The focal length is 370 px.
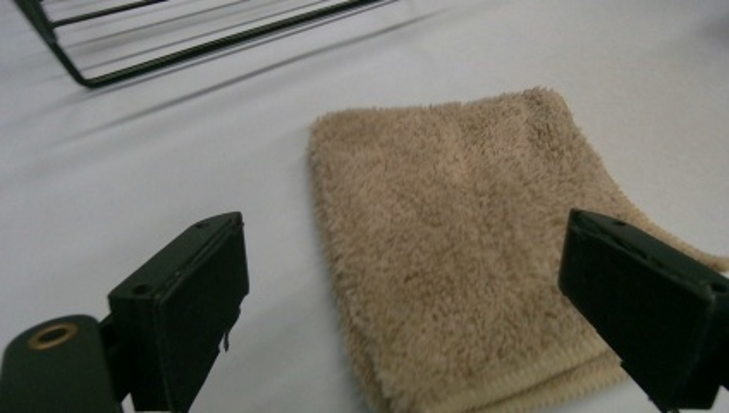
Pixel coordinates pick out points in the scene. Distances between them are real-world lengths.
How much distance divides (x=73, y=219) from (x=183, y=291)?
11.3 centimetres

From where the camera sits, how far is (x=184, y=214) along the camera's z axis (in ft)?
0.498

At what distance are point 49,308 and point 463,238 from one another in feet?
0.499

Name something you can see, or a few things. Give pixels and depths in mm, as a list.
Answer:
- folded beige towel (465, 250): 147 mm

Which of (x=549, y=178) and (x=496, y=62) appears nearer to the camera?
(x=549, y=178)

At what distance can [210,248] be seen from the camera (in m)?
0.078

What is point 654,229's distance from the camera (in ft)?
0.582

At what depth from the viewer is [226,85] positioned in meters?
0.188

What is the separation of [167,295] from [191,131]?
128 mm

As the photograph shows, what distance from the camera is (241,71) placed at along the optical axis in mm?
193

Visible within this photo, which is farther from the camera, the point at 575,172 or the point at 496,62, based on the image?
the point at 496,62

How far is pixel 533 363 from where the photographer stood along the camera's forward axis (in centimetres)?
12.9

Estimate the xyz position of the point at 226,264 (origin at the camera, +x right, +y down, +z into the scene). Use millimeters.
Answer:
(-31, 13, 84)

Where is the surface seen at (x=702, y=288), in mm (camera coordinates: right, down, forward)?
(56, 13, 61)

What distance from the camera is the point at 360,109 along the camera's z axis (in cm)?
18.8

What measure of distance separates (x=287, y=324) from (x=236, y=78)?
12.7 centimetres

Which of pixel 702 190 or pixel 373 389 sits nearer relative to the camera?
pixel 373 389

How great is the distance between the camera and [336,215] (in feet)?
0.509
